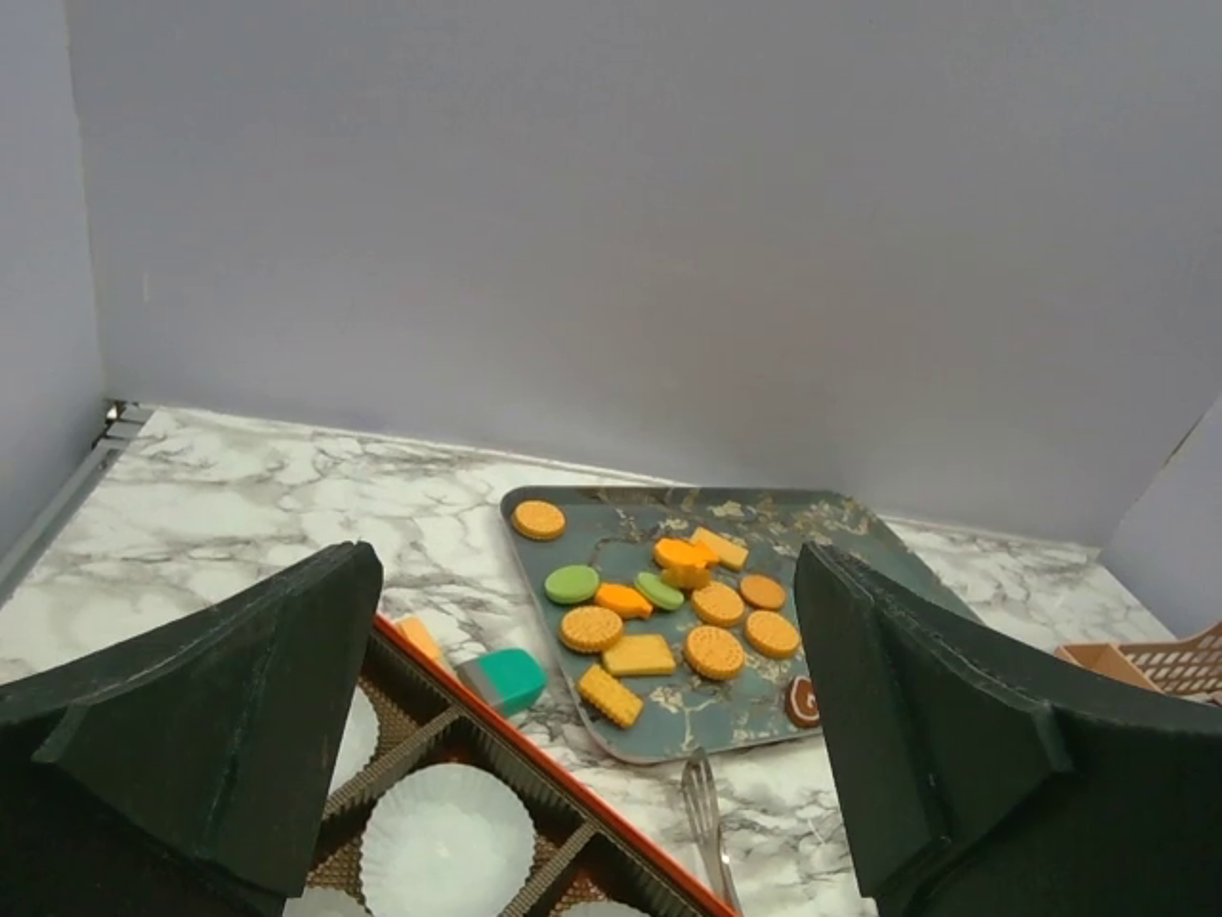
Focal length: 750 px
**Which sideways nudge to the paper cup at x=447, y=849 is the risky one with the round orange cookie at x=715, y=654 nearby, left or right from the camera's view?**
Right.

**If you scanned the image starting at its right edge, which would you reach last, the round orange cookie or the paper cup?**
The paper cup.

**After mirroring the image top-to-bottom, which would appear higher, the paper cup or the round orange cookie?**
The paper cup.

